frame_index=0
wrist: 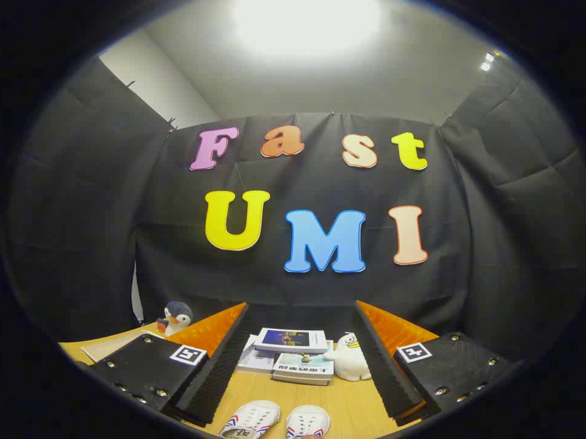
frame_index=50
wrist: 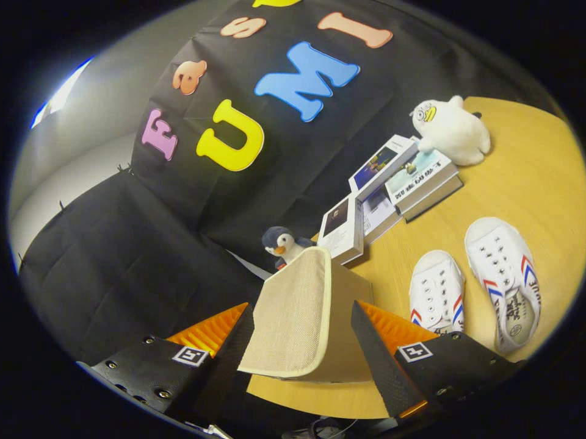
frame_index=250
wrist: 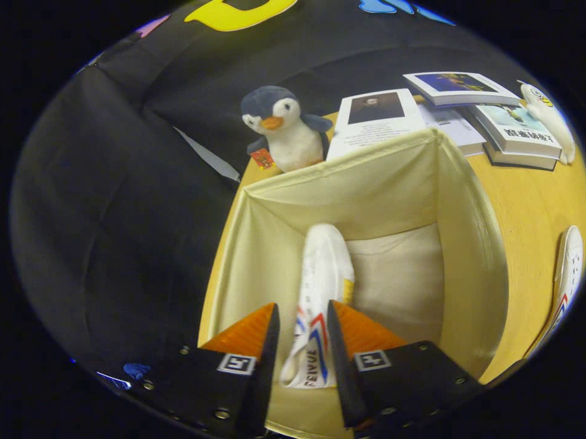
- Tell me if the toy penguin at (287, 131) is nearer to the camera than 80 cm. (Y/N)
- Y.
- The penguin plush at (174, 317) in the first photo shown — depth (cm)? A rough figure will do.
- Around 49 cm.
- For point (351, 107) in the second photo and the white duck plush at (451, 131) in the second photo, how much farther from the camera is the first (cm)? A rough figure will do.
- Estimated 37 cm.
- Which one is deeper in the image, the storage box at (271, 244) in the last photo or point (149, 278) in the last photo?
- Point (149, 278) in the last photo, I'd say.
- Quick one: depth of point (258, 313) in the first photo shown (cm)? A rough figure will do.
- The depth is 84 cm.
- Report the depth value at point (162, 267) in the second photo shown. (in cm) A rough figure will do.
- 90 cm, roughly.
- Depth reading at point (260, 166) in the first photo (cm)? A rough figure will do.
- About 102 cm.
